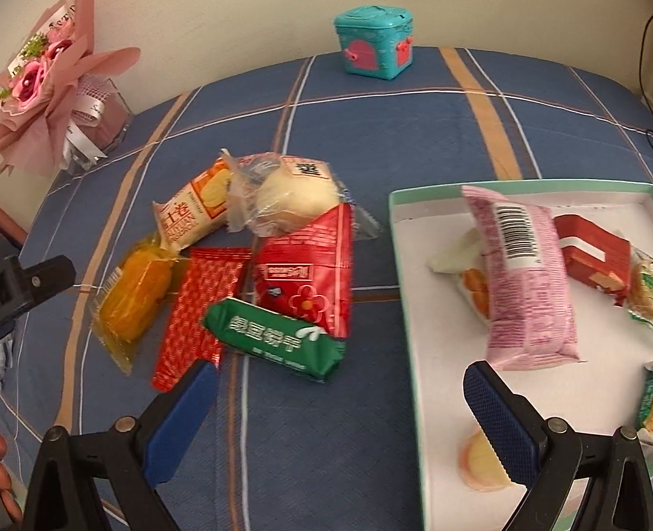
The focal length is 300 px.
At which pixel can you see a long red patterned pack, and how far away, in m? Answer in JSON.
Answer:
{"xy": [194, 316], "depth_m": 0.199}

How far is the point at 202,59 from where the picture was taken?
1.304 ft

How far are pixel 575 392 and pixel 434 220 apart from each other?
0.159 m

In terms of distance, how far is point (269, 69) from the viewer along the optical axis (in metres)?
0.376

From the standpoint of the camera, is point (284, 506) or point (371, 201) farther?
point (371, 201)

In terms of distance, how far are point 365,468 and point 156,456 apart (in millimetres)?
127

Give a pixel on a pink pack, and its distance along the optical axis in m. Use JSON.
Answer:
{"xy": [521, 277], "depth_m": 0.118}

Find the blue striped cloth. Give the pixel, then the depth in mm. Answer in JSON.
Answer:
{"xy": [382, 118], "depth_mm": 263}

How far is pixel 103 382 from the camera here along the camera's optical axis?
0.654 ft

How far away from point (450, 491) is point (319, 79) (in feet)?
1.405

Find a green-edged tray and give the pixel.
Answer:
(403, 272)

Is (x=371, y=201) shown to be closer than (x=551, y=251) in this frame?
No

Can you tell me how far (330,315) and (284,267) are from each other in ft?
0.118

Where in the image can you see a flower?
[50,84]

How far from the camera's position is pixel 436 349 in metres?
0.163

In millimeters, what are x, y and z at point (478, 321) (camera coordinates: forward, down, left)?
(164, 34, -94)

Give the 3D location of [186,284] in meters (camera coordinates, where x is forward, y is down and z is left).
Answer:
(0.213, 0.014, 0.109)

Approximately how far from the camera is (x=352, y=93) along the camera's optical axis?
29.6 cm

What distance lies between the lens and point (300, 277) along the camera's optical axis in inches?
6.19

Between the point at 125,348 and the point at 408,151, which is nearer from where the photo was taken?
the point at 125,348

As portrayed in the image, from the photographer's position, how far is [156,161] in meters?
0.323

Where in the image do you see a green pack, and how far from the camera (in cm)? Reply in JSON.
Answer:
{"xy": [276, 338], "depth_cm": 14.6}

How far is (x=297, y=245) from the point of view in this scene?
161 millimetres
